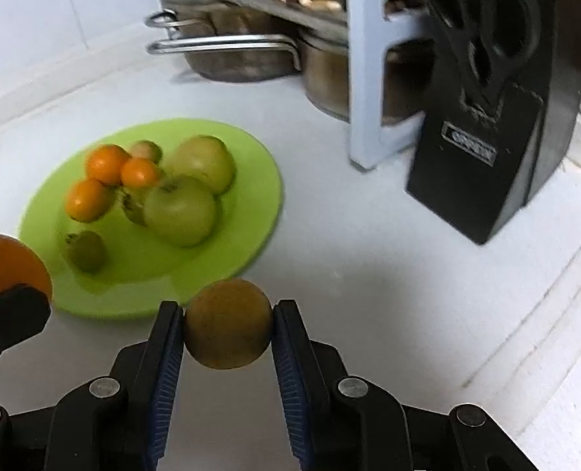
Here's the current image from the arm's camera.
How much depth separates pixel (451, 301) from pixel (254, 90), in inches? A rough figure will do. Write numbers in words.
eight inches
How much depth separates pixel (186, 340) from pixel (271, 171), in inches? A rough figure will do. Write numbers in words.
eight inches
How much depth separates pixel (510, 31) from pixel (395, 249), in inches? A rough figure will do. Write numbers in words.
five inches
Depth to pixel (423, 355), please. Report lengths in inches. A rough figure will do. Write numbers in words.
nine inches
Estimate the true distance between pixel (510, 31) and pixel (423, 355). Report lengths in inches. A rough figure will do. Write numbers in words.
seven inches
